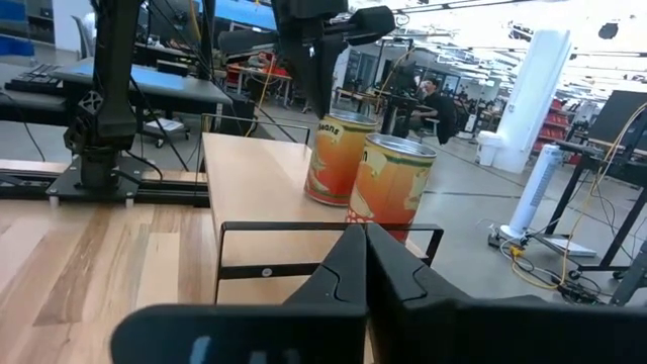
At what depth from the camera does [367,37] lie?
355 mm

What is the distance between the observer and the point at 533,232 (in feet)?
10.49

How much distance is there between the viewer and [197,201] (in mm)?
632

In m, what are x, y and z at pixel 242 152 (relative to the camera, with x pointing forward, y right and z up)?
(0.518, -0.135, 0.049)

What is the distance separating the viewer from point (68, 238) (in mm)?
464

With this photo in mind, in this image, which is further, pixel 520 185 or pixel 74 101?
pixel 520 185

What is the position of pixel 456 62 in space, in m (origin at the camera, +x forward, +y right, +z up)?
(5.160, 2.042, 1.920)

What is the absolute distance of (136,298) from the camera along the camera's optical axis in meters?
0.39

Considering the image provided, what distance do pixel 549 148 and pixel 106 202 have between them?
3396 mm

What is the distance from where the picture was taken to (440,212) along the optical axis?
11.245 feet

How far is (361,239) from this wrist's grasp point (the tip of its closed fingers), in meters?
0.02

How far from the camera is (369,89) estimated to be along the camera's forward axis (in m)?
5.02

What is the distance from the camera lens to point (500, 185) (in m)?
4.83

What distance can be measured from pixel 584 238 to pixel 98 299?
389.4 centimetres

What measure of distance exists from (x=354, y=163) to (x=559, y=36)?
16.995 feet

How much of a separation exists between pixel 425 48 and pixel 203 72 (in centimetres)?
464.3

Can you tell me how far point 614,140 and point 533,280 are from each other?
49.90 inches

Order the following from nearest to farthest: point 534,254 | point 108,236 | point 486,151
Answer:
point 108,236
point 534,254
point 486,151

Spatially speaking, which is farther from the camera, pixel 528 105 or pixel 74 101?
pixel 528 105

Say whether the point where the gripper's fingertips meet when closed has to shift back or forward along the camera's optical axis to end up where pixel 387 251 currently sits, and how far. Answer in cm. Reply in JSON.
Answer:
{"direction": "back", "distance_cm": 2.8}

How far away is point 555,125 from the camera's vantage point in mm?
4749

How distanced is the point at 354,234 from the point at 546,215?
412.3 centimetres

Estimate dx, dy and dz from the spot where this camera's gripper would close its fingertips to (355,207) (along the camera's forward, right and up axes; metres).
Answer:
(0.203, 0.016, -0.005)

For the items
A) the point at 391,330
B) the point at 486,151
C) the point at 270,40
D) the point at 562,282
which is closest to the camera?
the point at 391,330

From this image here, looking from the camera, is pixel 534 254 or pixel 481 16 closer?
pixel 534 254

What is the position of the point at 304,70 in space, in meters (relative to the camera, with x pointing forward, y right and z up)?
(0.346, -0.024, 0.120)

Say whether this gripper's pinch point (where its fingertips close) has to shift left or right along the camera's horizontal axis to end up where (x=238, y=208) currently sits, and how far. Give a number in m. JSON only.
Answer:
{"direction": "left", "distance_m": 0.103}
